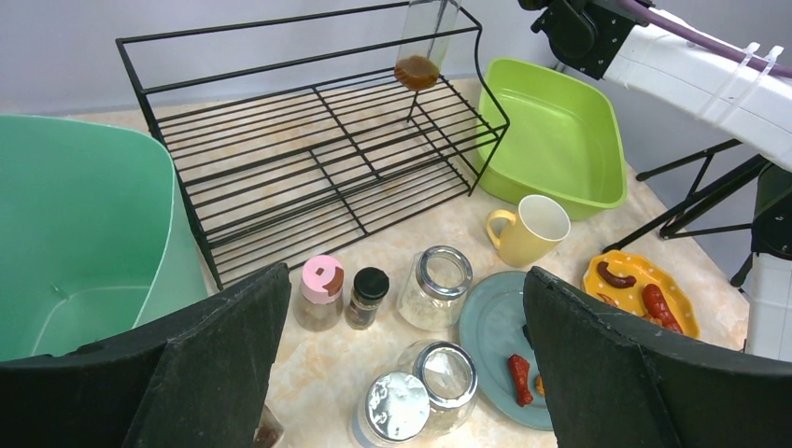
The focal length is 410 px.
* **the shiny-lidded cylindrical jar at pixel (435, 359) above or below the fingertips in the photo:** below
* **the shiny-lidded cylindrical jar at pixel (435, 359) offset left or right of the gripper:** right by 35 mm
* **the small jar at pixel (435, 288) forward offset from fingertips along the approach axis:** 164 mm
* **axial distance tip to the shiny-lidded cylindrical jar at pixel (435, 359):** 84 mm
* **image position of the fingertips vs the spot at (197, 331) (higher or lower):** higher
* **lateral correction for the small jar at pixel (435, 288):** right
